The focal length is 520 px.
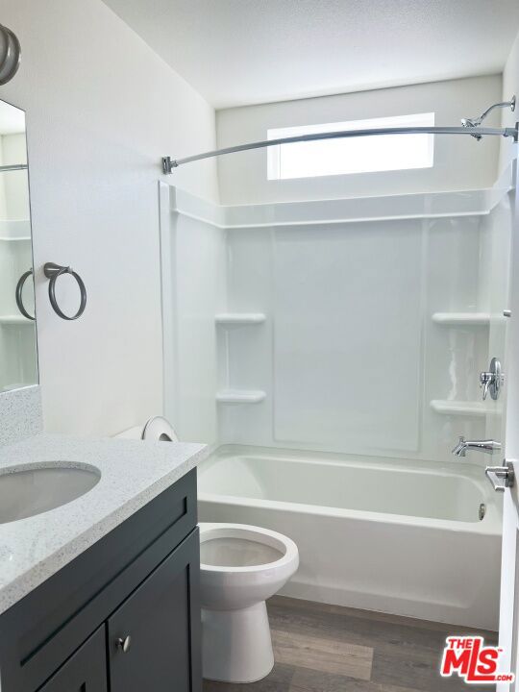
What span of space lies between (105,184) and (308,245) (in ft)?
4.55

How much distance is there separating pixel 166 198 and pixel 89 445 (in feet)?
4.73

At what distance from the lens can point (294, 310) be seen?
3.15 meters

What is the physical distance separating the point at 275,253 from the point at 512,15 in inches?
63.0

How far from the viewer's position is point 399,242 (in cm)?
292

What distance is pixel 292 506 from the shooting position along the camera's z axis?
7.63ft

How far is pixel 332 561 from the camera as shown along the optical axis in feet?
7.44

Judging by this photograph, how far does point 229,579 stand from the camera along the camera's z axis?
5.74 ft

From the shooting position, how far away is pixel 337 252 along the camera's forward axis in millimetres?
3039

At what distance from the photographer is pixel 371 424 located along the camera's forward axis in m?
3.06

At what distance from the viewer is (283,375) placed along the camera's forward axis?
10.5ft

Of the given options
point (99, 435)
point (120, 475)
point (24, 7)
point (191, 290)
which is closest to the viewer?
point (120, 475)

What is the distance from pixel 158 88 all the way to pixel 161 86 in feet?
0.15

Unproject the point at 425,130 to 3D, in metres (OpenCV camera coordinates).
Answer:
(0.71, -0.93, 2.22)

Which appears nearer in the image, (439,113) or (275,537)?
(275,537)

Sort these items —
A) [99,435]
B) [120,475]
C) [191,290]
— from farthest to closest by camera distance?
[191,290], [99,435], [120,475]

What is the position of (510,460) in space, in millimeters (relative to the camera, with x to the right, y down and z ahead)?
(568, 259, 1167)

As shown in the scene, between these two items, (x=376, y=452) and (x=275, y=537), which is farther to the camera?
(x=376, y=452)

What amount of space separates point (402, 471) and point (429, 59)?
7.00ft

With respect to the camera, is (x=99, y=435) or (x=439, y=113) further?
(x=439, y=113)

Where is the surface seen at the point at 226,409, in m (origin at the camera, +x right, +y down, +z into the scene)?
(-0.21, 0.40, 3.26)

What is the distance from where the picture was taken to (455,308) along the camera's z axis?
2.86 meters

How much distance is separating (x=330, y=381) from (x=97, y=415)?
1543 millimetres
